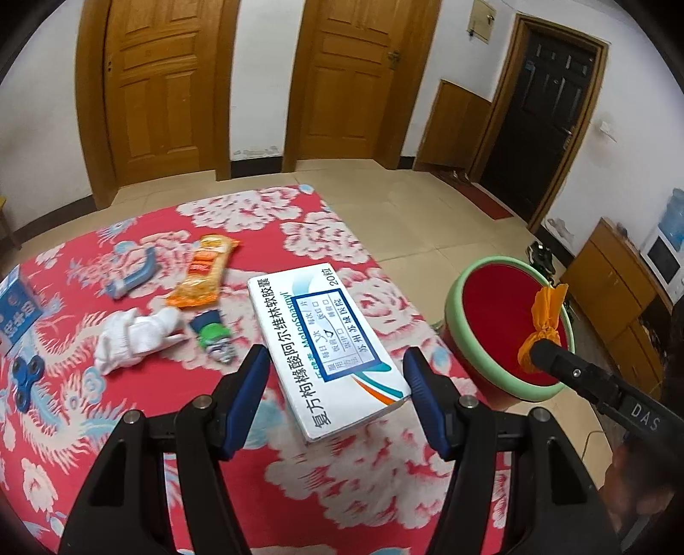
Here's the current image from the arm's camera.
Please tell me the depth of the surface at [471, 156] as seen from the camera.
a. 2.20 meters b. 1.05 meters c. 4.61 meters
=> a
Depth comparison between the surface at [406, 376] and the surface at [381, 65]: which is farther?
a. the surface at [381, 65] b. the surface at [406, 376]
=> a
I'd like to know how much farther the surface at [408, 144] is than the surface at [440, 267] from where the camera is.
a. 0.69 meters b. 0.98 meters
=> a
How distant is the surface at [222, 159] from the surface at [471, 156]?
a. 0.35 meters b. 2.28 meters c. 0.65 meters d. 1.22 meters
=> b
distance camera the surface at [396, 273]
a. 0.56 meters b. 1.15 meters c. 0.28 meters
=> b
